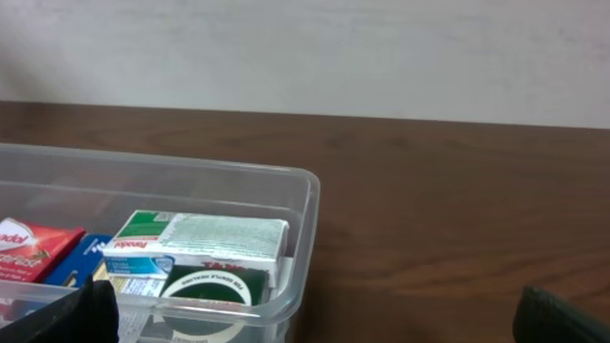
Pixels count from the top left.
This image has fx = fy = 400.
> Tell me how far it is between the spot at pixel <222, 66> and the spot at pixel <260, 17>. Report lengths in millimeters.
I'd say 92 mm.
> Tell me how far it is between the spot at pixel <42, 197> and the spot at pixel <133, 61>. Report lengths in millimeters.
I'd say 333 mm.
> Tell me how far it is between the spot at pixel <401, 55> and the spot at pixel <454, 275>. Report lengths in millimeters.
I'd say 338 mm.
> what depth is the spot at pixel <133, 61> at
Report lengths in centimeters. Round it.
60 cm.
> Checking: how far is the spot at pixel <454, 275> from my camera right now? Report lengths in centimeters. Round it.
33 cm or so.
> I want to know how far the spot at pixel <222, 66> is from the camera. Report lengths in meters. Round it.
Close to 0.59 m.
